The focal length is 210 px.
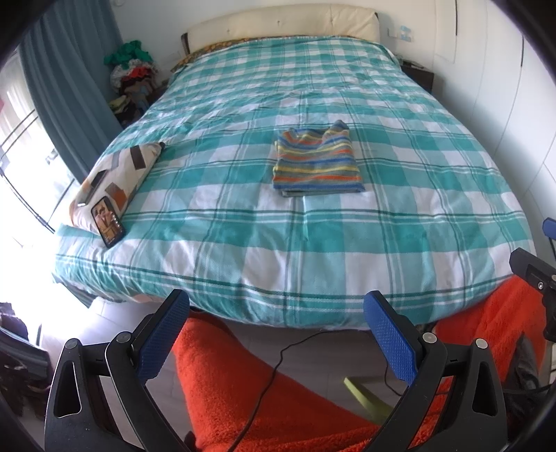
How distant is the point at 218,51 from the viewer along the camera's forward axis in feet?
3.961

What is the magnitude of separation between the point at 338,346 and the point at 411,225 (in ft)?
1.663

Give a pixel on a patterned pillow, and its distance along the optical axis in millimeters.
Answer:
(117, 173), 534 millimeters

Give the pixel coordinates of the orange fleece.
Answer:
[243,382]

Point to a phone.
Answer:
(107,222)

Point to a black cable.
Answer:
[278, 362]

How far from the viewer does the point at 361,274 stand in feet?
1.065

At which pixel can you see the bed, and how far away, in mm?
(347,271), 331 mm

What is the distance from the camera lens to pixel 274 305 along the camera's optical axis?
32.9 cm

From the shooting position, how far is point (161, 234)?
1.408 feet

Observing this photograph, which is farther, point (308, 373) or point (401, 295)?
point (308, 373)

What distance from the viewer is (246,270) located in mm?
354

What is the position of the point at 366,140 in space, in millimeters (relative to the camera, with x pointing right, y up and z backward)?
(253, 248, -518)

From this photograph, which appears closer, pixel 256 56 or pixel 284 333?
pixel 284 333

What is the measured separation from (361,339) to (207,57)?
80.18 inches

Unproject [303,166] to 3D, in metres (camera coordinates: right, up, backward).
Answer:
(0.064, 0.145, -0.465)

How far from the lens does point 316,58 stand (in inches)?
41.95

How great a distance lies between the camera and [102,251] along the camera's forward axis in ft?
1.405

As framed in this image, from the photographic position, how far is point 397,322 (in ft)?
0.243

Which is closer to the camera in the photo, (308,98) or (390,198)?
(390,198)

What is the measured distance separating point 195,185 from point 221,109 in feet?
1.578

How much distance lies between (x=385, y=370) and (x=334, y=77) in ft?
4.419
